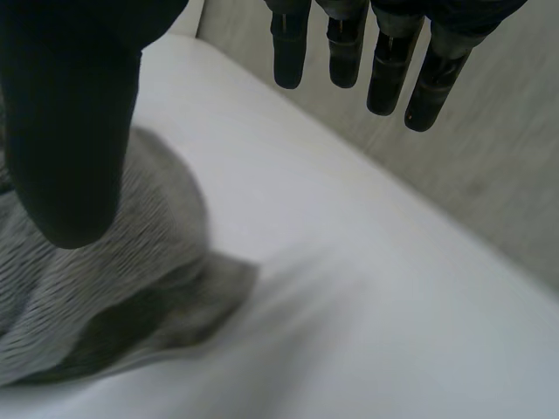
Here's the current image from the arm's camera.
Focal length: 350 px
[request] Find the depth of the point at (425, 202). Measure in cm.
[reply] ~65.4cm.
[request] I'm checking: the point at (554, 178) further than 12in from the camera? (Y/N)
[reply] Y.
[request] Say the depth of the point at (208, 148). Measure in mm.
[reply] ~530mm.
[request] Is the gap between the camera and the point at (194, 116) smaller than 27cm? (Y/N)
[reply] N.
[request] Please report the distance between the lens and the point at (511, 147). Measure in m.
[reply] ~0.552m.
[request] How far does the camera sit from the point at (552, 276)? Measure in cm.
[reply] ~55.2cm.
